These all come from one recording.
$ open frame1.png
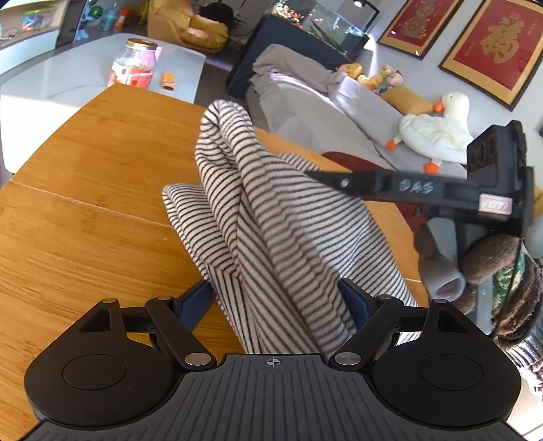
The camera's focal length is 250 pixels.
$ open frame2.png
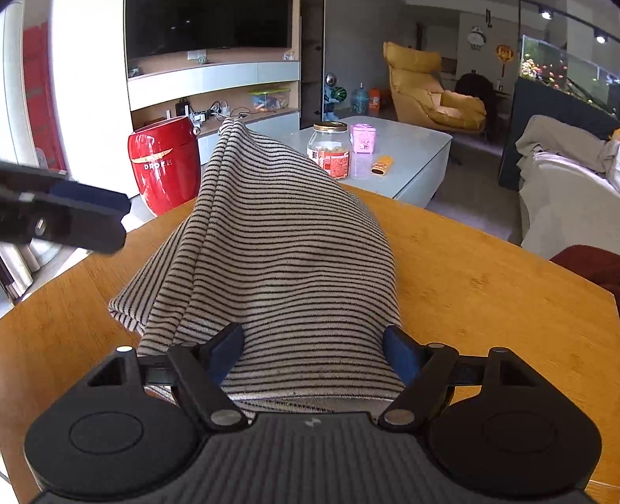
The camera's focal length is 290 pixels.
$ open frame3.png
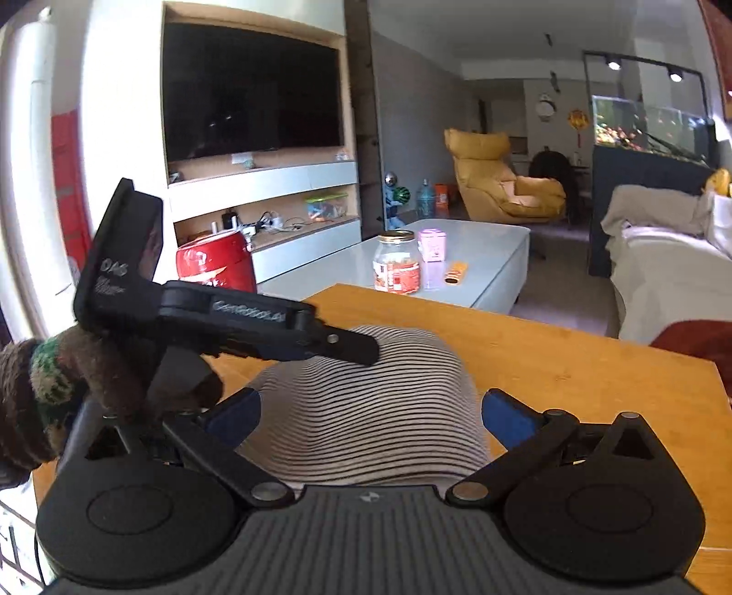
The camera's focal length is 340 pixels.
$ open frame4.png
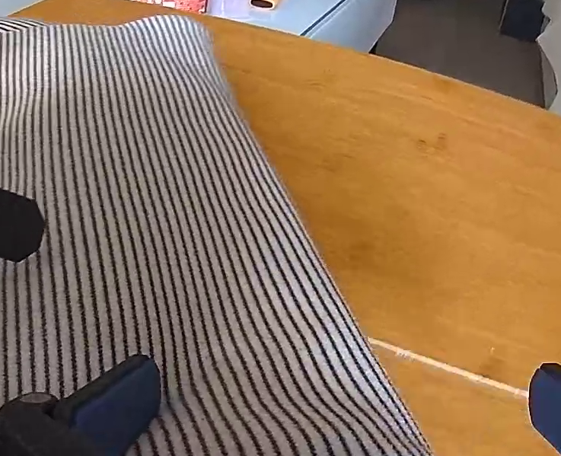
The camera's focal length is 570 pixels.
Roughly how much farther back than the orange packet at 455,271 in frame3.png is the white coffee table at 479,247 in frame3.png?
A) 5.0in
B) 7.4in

B

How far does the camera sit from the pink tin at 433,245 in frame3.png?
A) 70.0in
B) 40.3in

B

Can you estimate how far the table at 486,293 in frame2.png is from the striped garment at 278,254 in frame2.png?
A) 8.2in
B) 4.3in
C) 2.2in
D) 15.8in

A

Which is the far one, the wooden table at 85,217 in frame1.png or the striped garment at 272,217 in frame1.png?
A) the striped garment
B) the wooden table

B

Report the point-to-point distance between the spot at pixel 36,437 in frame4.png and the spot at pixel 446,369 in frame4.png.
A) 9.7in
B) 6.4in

B

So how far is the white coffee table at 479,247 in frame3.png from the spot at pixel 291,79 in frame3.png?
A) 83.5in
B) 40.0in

A

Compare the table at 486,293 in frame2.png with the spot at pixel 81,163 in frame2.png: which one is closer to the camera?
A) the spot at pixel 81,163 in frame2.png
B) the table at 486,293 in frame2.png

B

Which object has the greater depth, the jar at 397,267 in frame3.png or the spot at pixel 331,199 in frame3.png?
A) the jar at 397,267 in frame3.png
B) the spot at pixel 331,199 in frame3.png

B

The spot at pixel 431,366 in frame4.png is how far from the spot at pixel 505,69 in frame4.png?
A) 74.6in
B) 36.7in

A

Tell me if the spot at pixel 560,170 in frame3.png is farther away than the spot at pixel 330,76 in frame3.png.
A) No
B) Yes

B

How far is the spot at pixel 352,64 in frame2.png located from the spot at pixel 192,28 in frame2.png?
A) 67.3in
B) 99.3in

B

